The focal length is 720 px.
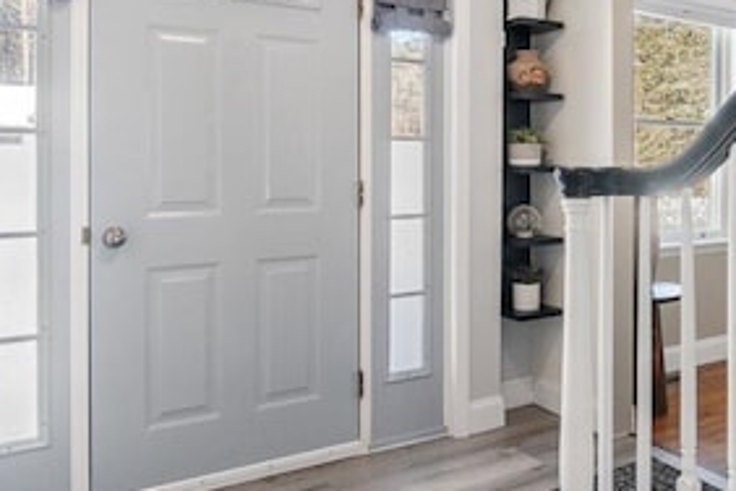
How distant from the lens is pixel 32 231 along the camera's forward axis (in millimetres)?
2691

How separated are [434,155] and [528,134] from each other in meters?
0.48

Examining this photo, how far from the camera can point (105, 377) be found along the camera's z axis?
2811 millimetres

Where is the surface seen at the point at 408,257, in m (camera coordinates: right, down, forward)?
(0.20, 0.04, 3.25)

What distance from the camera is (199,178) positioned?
2.86m

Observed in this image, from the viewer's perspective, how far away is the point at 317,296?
308 cm

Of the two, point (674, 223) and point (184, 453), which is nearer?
point (184, 453)

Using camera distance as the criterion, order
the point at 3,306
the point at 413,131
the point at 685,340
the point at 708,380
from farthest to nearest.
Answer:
the point at 708,380 → the point at 413,131 → the point at 3,306 → the point at 685,340

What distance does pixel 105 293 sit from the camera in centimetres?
279

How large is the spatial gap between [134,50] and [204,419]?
4.50 ft

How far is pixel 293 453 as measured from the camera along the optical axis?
3.11 meters

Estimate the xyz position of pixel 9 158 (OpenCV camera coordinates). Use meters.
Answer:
(-1.13, -0.31, 2.64)

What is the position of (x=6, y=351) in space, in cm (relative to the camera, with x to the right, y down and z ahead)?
(-113, 32, 270)

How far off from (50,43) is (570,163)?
6.83ft

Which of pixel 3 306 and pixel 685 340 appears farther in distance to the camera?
pixel 3 306

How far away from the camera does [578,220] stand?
4.64 feet

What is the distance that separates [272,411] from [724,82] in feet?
11.0

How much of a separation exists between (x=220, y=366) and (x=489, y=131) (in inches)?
58.4

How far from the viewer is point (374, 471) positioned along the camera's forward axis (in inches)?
120

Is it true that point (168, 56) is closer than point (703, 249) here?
Yes

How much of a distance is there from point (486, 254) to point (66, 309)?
1.66 metres

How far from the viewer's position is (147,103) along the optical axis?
9.04 ft

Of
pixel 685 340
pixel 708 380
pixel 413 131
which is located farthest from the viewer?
pixel 708 380
